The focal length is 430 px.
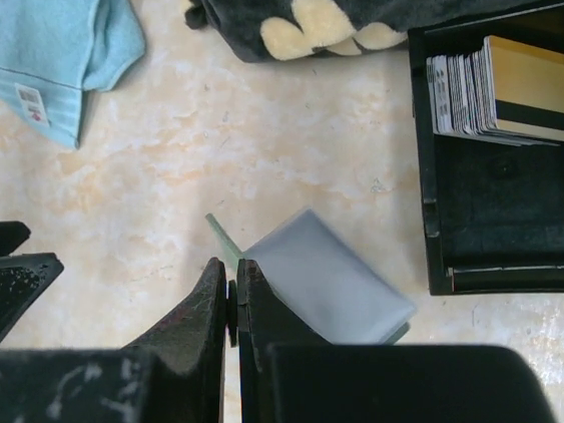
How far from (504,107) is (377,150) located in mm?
109

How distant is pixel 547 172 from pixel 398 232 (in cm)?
11.2

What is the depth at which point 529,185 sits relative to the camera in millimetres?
328

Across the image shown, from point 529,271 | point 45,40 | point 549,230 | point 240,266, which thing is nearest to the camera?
point 240,266

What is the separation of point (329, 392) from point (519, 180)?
0.34m

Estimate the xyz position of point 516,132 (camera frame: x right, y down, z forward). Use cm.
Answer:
(14.4, -4.9, 27.7)

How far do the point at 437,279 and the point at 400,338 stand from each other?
0.07 metres

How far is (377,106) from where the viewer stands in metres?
0.37

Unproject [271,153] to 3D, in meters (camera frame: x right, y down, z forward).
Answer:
(-0.010, -0.052, 0.391)

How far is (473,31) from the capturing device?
28.1 cm

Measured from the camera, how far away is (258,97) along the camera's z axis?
40.0 cm

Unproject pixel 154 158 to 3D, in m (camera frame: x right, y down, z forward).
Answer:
(-0.128, -0.053, 0.426)

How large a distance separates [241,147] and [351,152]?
10.0 cm

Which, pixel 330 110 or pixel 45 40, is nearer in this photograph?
pixel 330 110

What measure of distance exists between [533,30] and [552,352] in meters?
0.22

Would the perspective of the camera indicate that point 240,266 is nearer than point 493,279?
Yes

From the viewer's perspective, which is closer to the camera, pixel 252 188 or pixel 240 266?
pixel 240 266

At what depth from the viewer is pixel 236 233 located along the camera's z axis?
0.39m

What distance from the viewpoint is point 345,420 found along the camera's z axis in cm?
3.1

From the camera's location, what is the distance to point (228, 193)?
399mm

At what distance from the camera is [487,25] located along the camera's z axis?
0.908 feet

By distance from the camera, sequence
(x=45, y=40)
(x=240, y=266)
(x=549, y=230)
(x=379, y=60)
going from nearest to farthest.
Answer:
(x=240, y=266) → (x=549, y=230) → (x=379, y=60) → (x=45, y=40)

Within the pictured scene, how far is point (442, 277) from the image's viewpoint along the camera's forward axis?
29.7cm
